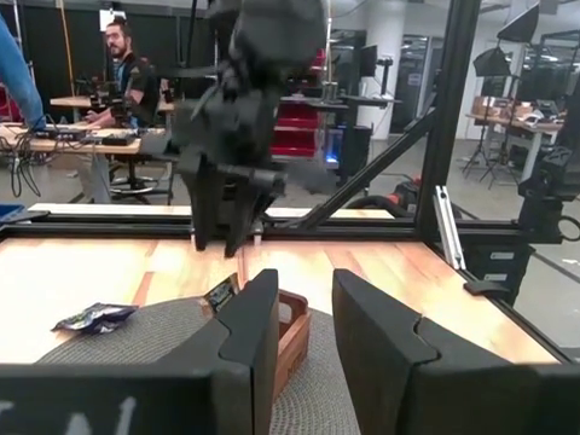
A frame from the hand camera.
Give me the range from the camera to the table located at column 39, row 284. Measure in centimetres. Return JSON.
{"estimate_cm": 49.2}
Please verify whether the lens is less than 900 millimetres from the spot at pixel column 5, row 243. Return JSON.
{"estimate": true}
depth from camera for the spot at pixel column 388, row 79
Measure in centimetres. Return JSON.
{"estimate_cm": 393.4}
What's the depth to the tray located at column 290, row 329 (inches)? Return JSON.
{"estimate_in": 14.3}
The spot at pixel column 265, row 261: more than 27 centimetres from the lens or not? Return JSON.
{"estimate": true}
